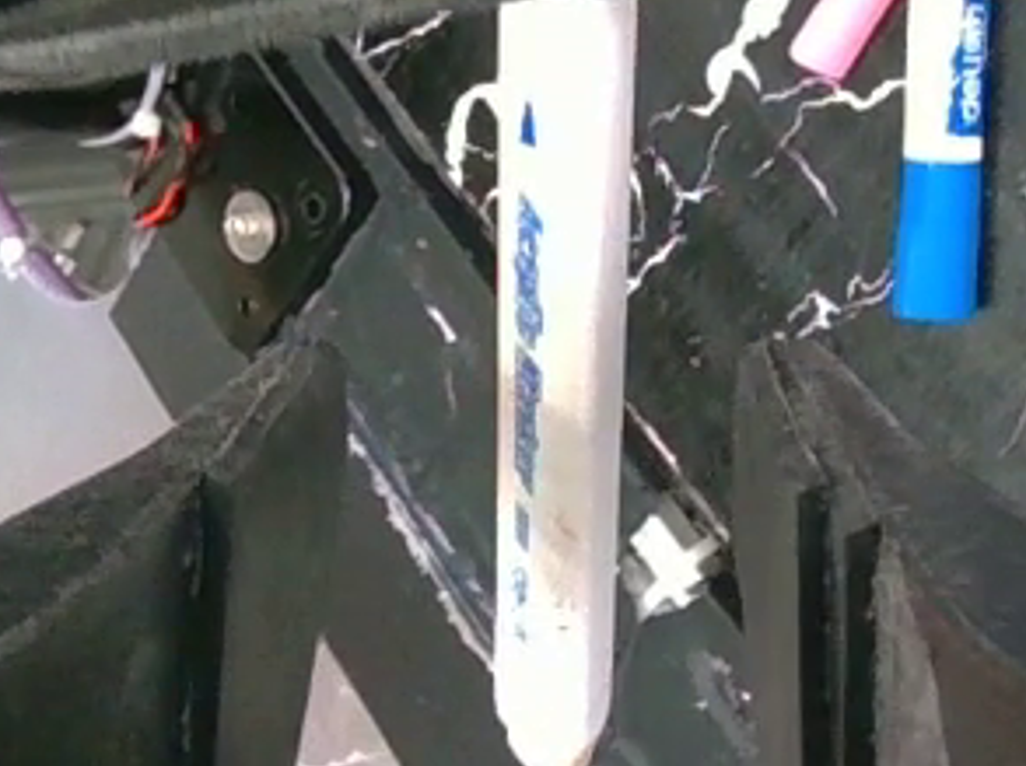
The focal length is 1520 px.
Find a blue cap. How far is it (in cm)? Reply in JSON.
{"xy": [933, 299], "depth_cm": 28.9}
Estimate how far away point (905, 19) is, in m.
0.302
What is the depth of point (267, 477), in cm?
11.7
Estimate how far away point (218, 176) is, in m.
0.430
